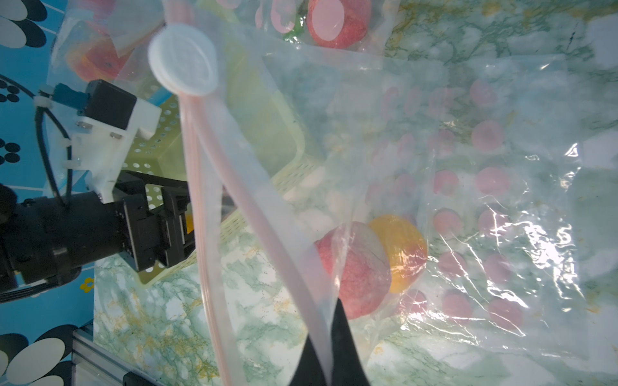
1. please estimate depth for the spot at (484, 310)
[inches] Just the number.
8.5
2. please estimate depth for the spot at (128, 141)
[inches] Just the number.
7.6
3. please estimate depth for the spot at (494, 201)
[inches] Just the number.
8.4
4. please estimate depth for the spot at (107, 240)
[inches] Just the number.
7.4
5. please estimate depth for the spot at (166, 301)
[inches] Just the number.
14.9
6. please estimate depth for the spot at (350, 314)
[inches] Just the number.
5.8
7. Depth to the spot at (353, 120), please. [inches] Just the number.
10.3
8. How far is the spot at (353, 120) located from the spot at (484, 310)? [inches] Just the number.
9.1
